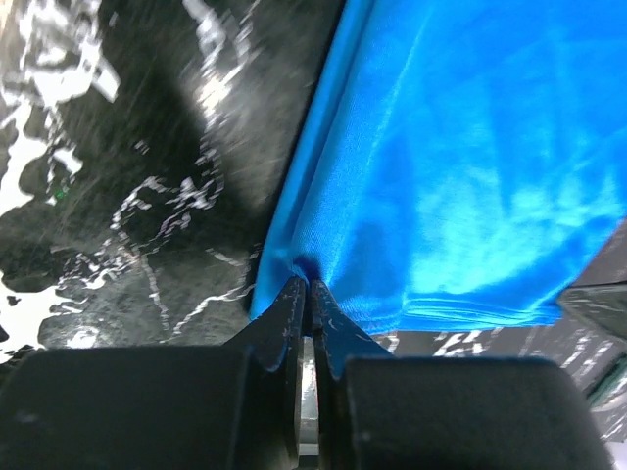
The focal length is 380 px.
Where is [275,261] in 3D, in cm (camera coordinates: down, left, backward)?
(1.0, 1.6, -15.8)

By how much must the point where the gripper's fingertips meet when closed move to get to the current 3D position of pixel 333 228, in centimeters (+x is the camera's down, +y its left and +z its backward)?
(-2.3, -1.0, -1.1)

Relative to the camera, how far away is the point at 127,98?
11.2 centimetres

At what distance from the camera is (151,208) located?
5.12 inches

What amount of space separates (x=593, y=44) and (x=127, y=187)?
0.682 ft

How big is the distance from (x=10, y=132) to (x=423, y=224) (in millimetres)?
161

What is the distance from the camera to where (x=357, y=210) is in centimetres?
16.4

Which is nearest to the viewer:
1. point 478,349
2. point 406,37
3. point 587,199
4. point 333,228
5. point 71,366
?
point 71,366

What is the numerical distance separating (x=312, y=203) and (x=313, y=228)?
11mm

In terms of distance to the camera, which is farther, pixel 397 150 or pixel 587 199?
pixel 587 199

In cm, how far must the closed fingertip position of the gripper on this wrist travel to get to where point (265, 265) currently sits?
2.2

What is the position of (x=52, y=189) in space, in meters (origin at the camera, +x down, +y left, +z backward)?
(-0.015, 0.080, -0.115)

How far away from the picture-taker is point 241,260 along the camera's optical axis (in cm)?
15.5

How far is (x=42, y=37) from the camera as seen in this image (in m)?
0.098

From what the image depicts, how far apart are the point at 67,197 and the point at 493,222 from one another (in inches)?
7.72

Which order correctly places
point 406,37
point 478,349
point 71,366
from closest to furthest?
point 71,366
point 406,37
point 478,349

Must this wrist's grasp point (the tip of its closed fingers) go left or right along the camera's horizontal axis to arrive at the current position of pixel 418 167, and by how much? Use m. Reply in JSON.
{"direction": "right", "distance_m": 0.048}

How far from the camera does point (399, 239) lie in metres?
0.183

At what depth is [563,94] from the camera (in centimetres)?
18.5

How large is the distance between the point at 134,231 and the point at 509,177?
0.587 feet

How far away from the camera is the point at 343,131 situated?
14.4 centimetres

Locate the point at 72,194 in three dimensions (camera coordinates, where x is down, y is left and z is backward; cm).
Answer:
(-1.4, 7.5, -11.8)

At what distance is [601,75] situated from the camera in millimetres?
186

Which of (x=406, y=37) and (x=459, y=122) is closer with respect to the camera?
(x=406, y=37)

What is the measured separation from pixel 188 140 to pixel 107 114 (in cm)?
2.4

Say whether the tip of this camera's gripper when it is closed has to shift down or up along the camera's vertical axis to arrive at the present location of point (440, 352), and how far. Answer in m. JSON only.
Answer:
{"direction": "down", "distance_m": 0.057}

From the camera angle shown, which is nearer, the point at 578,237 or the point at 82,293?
the point at 82,293
